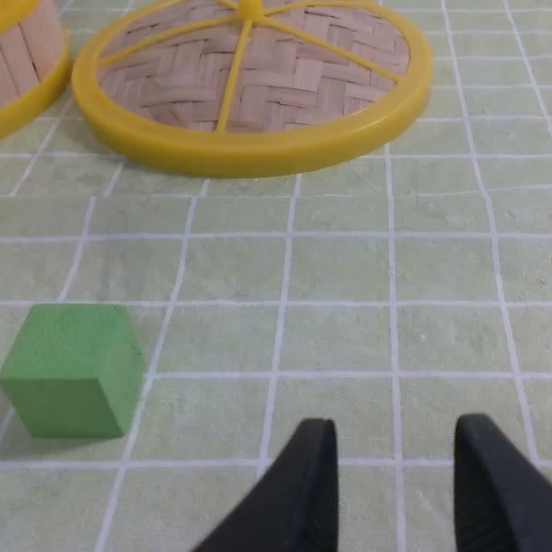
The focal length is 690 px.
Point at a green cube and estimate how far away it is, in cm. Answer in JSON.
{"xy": [70, 378], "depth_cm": 23.4}
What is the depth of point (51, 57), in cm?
44.0
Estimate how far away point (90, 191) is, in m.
0.374
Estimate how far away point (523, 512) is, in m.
0.083
